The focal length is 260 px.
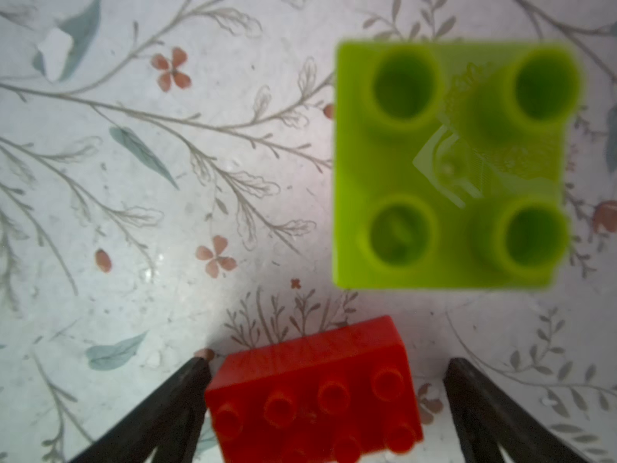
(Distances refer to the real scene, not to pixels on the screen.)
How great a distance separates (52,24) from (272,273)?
11.1 cm

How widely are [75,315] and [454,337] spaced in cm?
14.5

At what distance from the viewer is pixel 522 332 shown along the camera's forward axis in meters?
0.092

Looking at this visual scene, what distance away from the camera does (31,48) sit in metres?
0.097

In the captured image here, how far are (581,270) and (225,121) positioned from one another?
14.0 centimetres

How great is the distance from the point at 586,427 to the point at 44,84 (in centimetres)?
23.4

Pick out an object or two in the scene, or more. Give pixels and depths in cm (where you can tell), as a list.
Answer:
- green toy block [452,165]
- red brick [313,396]: 8.1 cm

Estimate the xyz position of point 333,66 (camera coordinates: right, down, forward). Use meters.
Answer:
(0.009, -0.054, 0.088)

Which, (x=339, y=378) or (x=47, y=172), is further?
(x=47, y=172)

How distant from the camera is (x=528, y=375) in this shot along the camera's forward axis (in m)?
0.094

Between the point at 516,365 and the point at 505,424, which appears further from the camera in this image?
the point at 516,365

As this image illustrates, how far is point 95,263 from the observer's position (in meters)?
0.103

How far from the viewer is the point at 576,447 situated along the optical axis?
9.5 cm

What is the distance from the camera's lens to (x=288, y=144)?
3.65 inches

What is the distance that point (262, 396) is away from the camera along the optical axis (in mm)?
82

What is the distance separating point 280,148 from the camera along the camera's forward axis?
3.66 inches

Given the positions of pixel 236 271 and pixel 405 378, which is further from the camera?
pixel 236 271

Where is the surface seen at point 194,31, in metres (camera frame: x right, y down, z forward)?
(-0.039, -0.065, 0.091)
